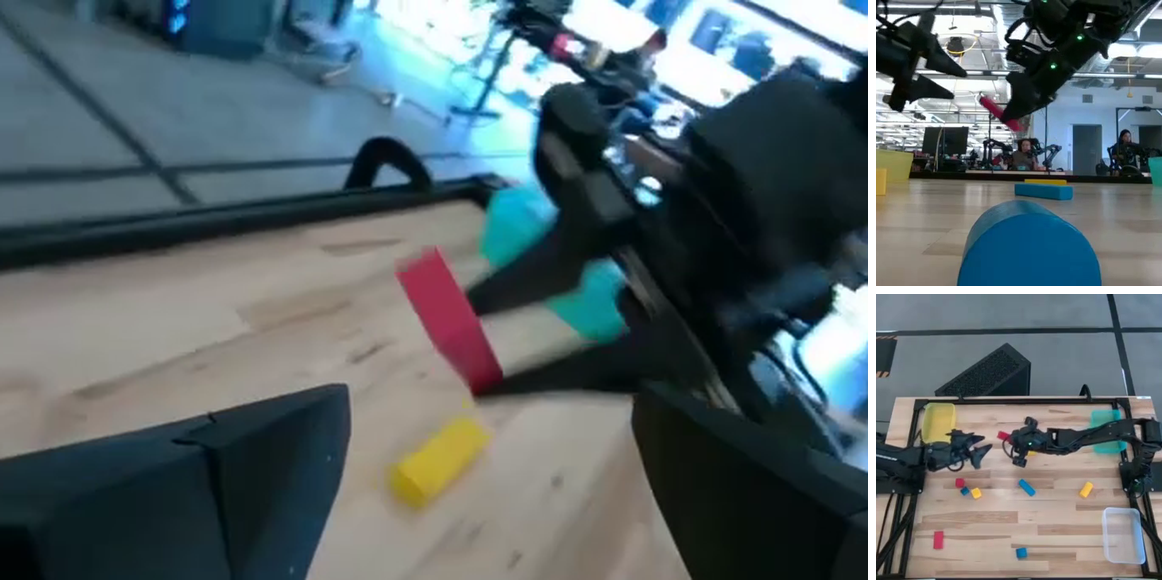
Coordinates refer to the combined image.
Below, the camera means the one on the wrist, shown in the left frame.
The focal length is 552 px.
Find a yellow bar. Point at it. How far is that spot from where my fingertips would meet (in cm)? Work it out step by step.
Where the fingertips would meet: at (490, 408), depth ≈ 11.0 cm
Yellow bar: at (435, 460), depth ≈ 32.1 cm
Ahead = object depth − fingertip depth = 32.1 − 11.0 = 21.1 cm
Right of the fingertips ≈ -1.3 cm
Down from the fingertips ≈ 6.7 cm
Distance = √(ahead² + right² + down²) = √(21.1² + (-1.3)² + 6.7²) = 22.2 cm
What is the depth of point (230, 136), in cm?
246.2
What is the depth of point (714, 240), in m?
0.198
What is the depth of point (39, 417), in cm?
25.4
